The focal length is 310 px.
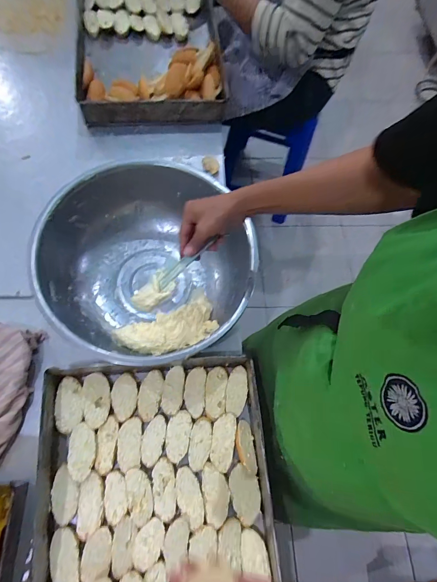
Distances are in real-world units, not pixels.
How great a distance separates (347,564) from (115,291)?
1.198 meters

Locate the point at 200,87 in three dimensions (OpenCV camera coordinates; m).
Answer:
(-0.050, -0.507, 0.877)

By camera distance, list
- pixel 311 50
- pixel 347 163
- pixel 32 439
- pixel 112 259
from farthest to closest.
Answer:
pixel 311 50 → pixel 112 259 → pixel 32 439 → pixel 347 163

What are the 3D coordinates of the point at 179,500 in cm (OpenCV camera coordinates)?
(-6.7, 35.3, 47.9)

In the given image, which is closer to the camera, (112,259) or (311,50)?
(112,259)

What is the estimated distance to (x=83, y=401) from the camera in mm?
528

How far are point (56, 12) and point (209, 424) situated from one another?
1211 mm

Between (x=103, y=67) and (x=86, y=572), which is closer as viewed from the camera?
(x=86, y=572)

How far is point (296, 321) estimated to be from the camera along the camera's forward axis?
450 millimetres

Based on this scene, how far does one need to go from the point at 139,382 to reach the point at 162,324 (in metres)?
0.117

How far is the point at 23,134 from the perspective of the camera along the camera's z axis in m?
0.785

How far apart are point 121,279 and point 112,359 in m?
0.244

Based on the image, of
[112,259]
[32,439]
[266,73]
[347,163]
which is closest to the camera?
[347,163]

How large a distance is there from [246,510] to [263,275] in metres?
1.005

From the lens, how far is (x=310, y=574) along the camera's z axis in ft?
3.144

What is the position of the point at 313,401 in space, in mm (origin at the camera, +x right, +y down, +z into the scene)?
(117, 139, 378)

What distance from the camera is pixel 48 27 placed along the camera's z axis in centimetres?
98.2

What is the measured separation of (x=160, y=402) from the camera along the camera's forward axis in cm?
54.5

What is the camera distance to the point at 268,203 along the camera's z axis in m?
0.442

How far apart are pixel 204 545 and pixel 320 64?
3.816 ft

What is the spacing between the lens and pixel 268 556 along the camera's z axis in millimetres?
454

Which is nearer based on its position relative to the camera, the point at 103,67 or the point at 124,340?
the point at 124,340

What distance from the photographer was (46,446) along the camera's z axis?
0.467 m
